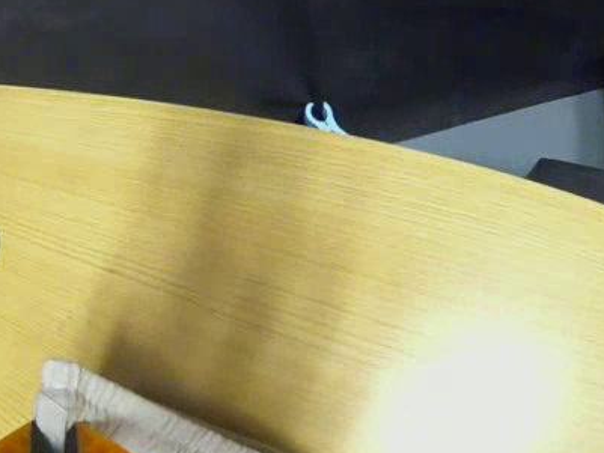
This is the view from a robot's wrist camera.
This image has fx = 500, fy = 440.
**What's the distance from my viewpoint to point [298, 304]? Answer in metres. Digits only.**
0.255

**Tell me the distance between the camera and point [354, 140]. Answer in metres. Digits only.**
0.283

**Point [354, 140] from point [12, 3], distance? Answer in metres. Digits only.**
0.357

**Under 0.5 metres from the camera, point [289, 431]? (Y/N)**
Y.

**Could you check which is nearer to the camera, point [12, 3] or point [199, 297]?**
point [199, 297]

